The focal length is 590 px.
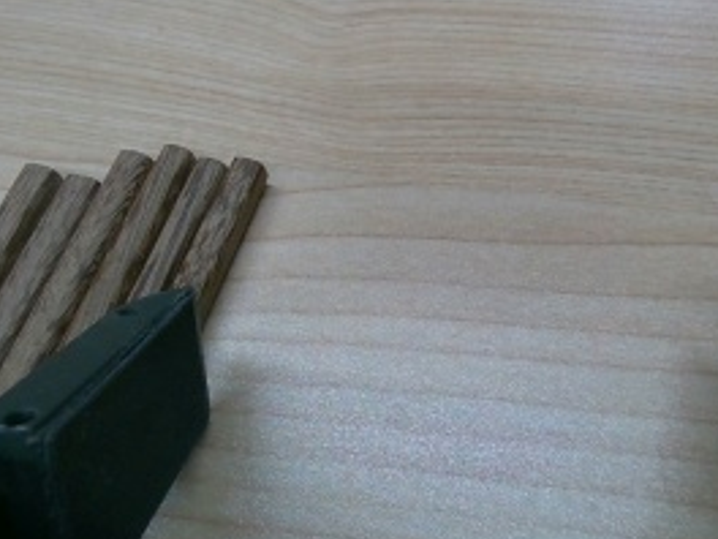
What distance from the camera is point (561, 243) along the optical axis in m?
0.111

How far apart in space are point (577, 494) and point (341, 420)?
4.0cm

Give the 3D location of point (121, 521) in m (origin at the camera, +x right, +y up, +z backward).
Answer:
(-0.026, -0.028, -0.068)

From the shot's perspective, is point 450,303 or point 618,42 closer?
point 450,303

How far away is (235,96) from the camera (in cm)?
13.6

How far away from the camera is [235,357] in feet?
0.349

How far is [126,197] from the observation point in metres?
0.118

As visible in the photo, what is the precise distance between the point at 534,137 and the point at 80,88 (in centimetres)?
10.3

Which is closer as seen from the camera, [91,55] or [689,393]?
[689,393]

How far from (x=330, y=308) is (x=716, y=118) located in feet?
0.306

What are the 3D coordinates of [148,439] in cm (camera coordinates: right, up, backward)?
(-2.5, -2.0, -7.3)

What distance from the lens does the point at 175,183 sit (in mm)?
119

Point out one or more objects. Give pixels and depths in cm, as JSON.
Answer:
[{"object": "chopsticks", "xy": [88, 276], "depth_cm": 11.0}]

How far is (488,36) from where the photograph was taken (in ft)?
0.456

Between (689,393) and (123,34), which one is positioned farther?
(123,34)

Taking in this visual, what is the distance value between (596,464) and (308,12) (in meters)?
0.121

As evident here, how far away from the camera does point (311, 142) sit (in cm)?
12.8

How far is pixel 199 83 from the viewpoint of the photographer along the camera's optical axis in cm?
13.9
